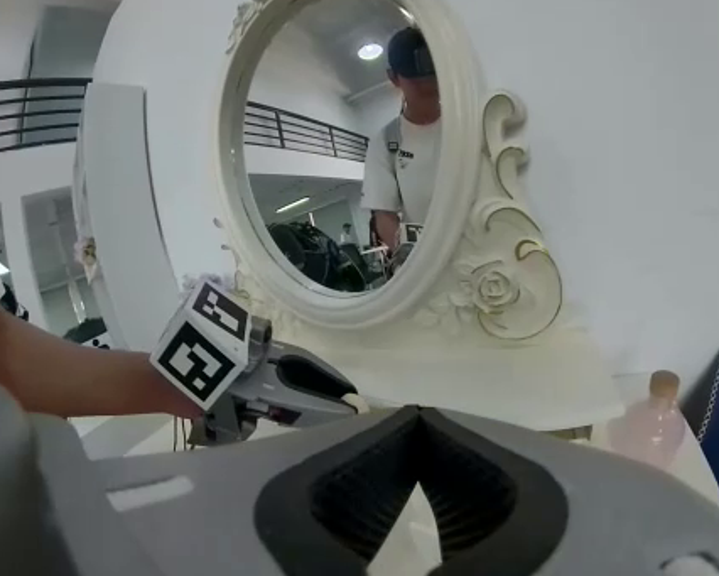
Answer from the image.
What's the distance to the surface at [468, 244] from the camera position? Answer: 29.3 centimeters
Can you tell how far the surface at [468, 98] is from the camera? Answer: 23.0 centimeters
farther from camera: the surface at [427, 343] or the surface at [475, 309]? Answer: the surface at [427, 343]
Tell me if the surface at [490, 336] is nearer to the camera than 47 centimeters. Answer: yes
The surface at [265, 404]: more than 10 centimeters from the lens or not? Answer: yes
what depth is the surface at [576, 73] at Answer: 17.0 centimeters
